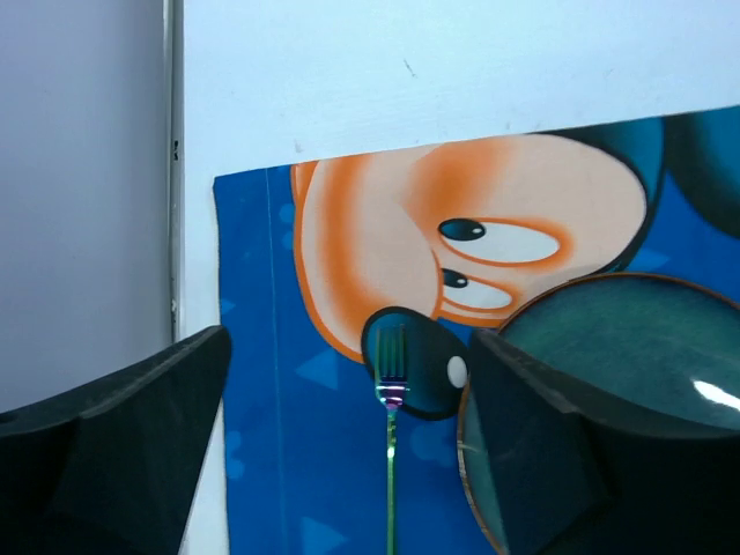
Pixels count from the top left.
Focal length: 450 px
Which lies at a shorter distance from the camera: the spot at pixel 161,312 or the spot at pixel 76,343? spot at pixel 76,343
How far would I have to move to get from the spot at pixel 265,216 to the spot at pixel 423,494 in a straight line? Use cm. 23.6
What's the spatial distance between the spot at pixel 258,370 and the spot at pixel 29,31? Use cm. 26.9
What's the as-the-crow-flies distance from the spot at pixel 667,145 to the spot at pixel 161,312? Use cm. 41.9
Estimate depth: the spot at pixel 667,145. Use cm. 31.4
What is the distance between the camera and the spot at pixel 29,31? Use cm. 28.7
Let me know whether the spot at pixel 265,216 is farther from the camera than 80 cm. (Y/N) N
